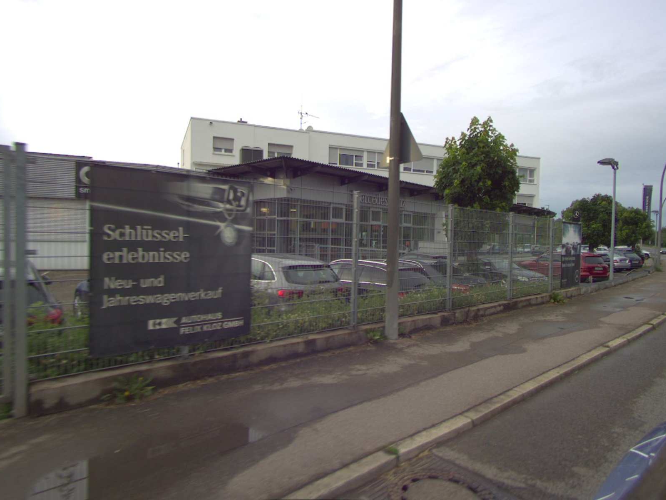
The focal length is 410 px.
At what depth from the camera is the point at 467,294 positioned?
8247 millimetres

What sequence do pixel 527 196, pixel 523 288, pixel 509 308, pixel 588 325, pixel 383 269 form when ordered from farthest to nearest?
pixel 527 196 → pixel 523 288 → pixel 509 308 → pixel 588 325 → pixel 383 269

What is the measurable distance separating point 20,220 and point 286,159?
1529 centimetres

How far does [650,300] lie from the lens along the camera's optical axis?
1184cm

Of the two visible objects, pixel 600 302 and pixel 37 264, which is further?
pixel 600 302

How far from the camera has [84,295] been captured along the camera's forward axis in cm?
358

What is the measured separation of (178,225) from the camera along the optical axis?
161 inches

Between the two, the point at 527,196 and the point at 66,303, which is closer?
the point at 66,303

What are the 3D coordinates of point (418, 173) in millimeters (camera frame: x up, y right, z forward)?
(7251, 8331, 40853)

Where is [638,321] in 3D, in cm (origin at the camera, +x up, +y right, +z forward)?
(-134, 597, 844)

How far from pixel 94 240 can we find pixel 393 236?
3870 millimetres

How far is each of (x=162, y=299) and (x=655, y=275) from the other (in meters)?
25.5

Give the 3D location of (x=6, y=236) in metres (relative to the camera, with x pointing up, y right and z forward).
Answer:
(0.11, -2.62, 3.18)

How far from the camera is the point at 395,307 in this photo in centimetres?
679

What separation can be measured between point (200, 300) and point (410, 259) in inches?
144

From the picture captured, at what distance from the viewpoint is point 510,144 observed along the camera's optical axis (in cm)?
1372

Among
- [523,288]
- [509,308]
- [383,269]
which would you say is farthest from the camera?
[523,288]

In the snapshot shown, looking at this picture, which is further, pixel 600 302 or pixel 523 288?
pixel 600 302

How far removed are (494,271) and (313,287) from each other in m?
4.34

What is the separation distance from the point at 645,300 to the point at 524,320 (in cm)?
604

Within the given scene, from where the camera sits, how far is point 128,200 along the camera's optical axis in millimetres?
3786

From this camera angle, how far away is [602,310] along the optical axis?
9.75m

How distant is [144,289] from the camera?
12.7 ft
